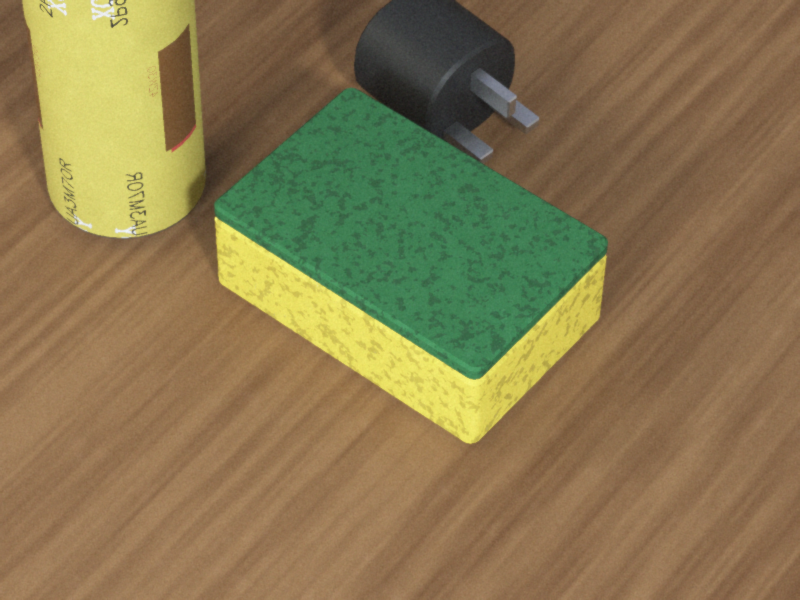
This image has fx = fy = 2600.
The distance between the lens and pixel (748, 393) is 825 mm.
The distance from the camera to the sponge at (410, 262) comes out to 806 mm.
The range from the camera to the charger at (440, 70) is 863 mm.
